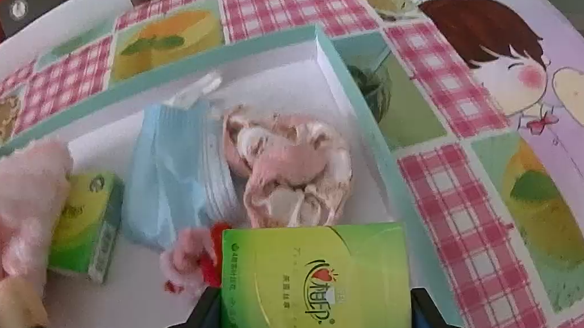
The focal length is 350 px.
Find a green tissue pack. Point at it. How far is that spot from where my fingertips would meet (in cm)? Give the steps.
Where the fingertips would meet: pixel (314, 297), depth ≈ 12.9 cm
Green tissue pack: pixel (322, 293), depth ≈ 10.7 cm
Forward = object depth - fingertip depth = 10.7 - 12.9 = -2.2 cm
Right of the fingertips ≈ 0.2 cm
Down from the fingertips ≈ -0.7 cm
Straight-line distance = √(forward² + right² + down²) = √((-2.2)² + 0.2² + (-0.7)²) = 2.3 cm
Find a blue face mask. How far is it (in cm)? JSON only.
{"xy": [180, 183], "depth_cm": 17.0}
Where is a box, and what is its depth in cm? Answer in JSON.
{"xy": [86, 230], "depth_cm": 16.7}
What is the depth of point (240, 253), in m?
0.114
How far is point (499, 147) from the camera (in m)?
0.196
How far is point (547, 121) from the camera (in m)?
0.198
